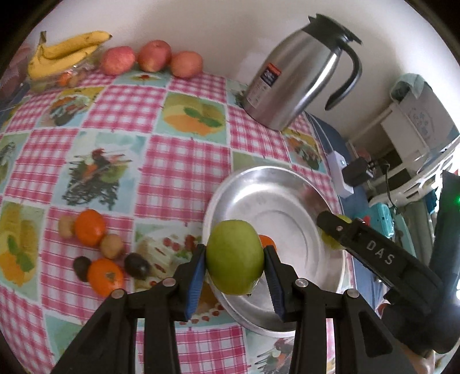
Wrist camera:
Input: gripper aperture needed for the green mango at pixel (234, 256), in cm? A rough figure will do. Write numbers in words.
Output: Four centimetres.
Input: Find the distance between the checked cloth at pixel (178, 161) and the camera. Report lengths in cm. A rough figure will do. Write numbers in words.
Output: Twenty-two centimetres.
